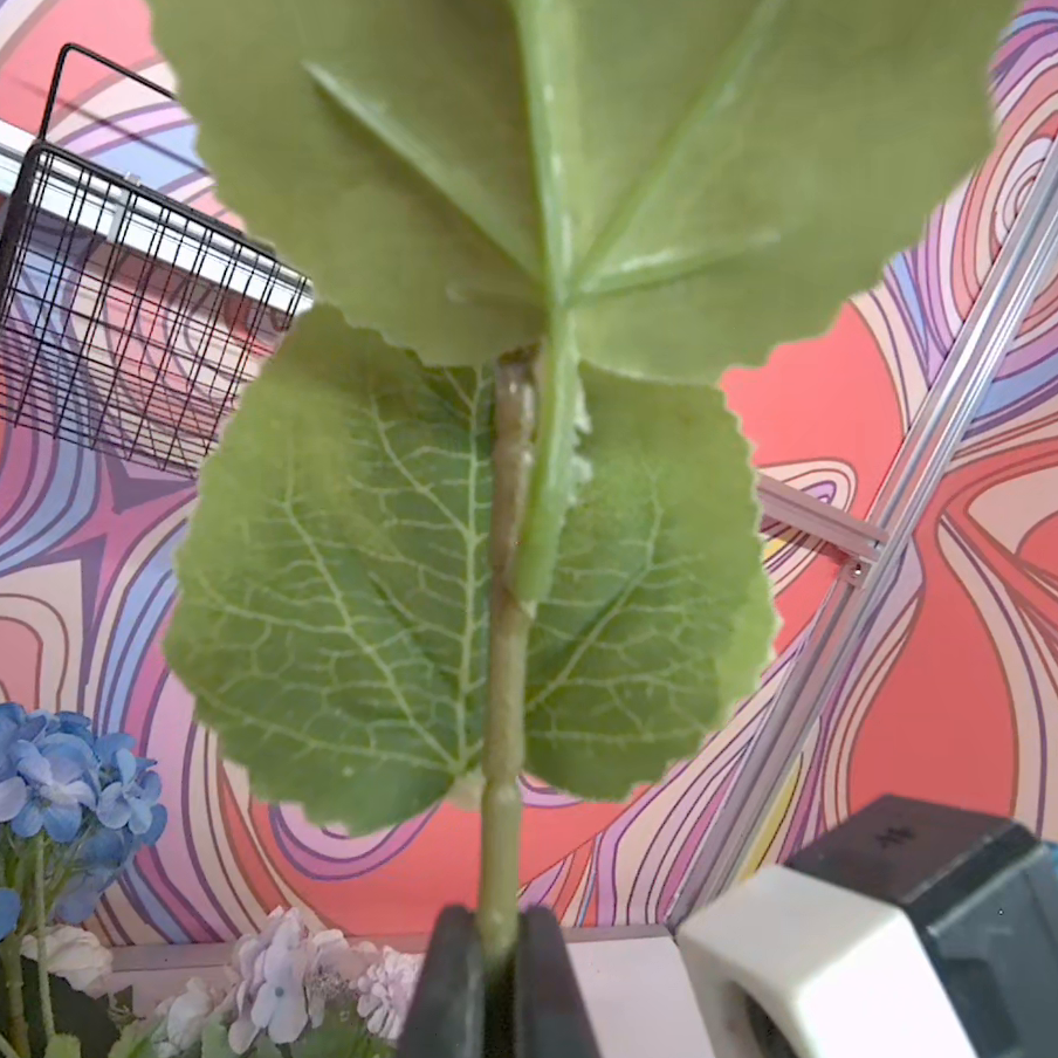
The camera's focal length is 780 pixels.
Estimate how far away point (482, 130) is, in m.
0.068
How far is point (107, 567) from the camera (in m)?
0.500
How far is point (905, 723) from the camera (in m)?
0.758
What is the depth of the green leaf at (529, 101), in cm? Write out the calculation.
Physical size ≈ 6.6 cm
Endpoints: (183, 101), (989, 101)
Size in the image = 989 - 183 = 806 px
Depth = focal length * physical size / size in the image = 780 * 6.6 / 806 = 6.4 cm
